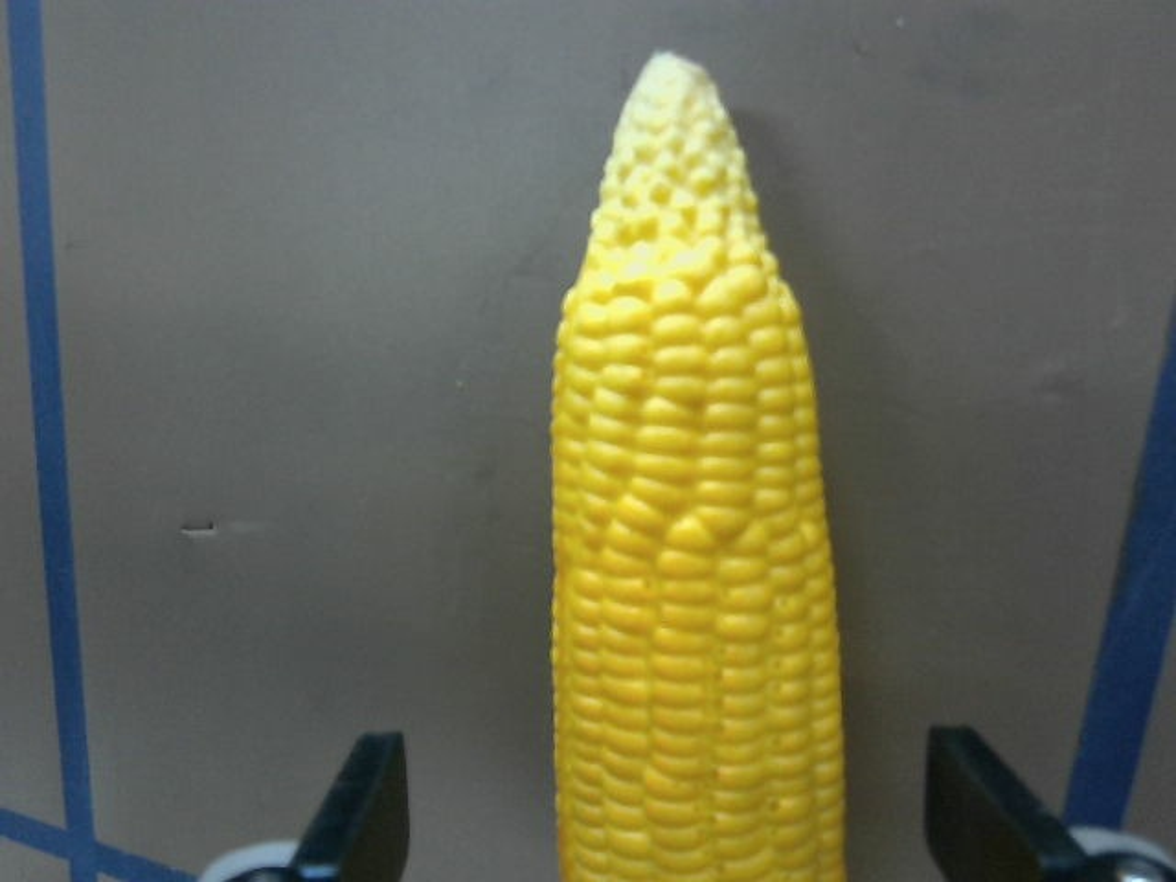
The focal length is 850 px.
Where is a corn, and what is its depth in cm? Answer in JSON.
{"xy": [695, 625], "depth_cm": 12.0}
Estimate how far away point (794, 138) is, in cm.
14.5
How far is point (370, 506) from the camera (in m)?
0.184
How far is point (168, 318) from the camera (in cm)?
19.1
